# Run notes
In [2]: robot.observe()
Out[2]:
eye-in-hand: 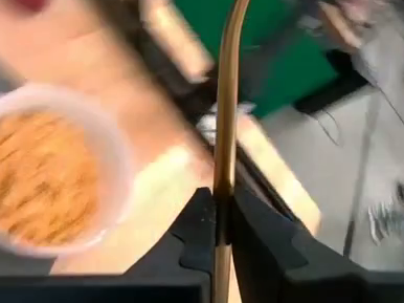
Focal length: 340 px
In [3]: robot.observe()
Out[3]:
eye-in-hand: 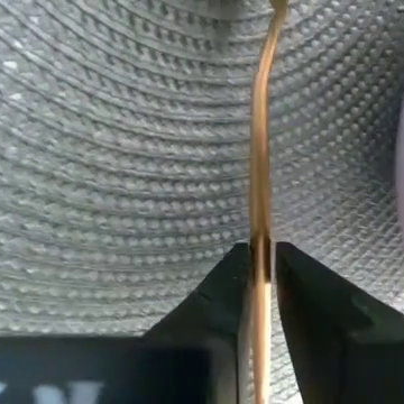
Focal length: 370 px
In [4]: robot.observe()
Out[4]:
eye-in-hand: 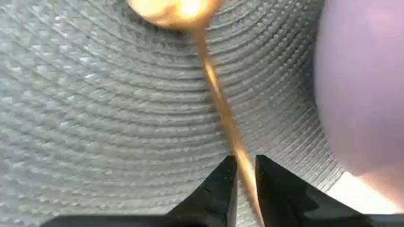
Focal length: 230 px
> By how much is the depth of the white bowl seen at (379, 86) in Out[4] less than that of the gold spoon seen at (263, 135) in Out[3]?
1.2 inches.
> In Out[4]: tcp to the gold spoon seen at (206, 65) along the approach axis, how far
About 0.7 inches.
